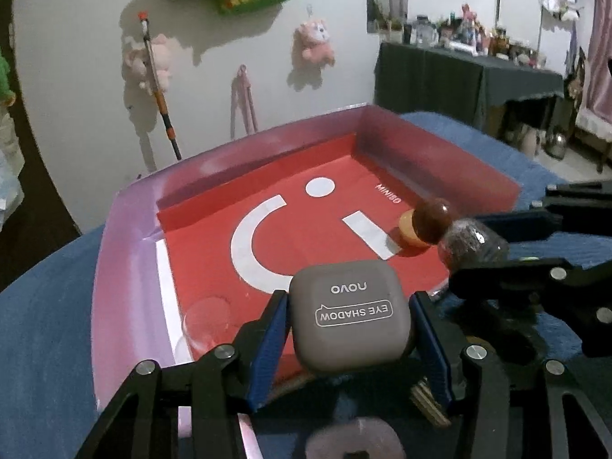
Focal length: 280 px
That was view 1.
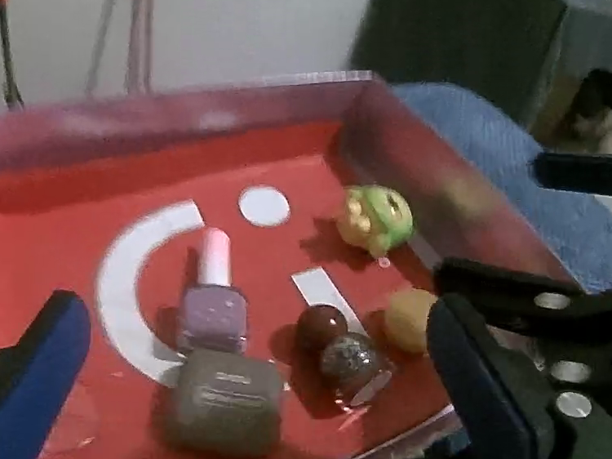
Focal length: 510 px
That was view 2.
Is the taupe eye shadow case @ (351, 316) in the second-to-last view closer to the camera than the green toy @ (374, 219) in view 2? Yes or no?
yes
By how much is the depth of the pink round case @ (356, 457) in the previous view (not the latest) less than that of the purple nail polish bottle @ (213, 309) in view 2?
13.2 centimeters
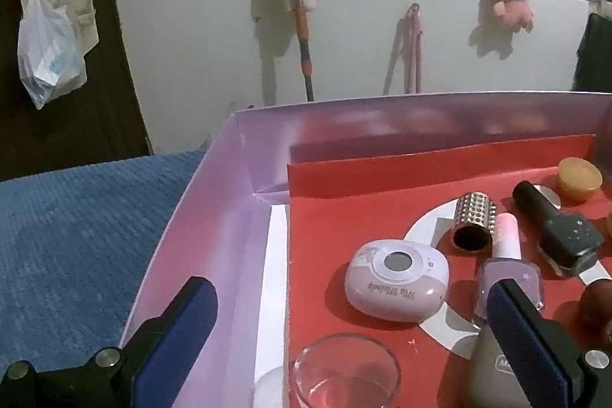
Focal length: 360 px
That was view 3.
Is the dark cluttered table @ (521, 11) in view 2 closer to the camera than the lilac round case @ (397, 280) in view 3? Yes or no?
no
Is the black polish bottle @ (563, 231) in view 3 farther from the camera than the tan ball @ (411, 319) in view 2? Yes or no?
no
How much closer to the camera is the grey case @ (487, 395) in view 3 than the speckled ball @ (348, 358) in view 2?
10.4 centimeters
